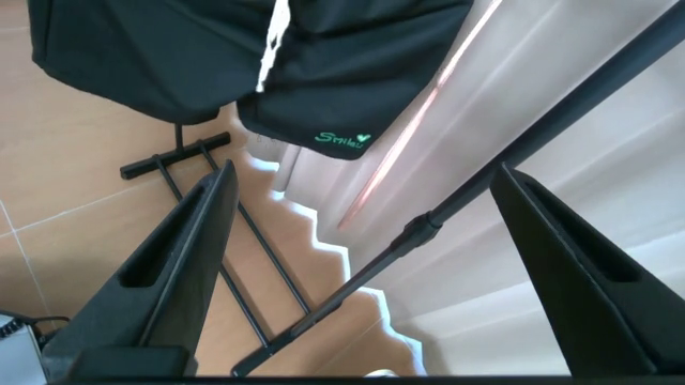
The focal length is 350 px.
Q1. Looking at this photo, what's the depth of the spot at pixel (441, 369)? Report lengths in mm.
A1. 1062 millimetres.

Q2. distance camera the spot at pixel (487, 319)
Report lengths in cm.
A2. 82.5 centimetres.

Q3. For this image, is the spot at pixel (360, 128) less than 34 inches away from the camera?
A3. Yes.

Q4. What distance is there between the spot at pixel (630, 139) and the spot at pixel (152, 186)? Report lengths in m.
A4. 1.282 metres.

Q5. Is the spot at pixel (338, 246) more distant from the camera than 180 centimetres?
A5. No.

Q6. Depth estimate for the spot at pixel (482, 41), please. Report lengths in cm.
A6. 56.2 centimetres.

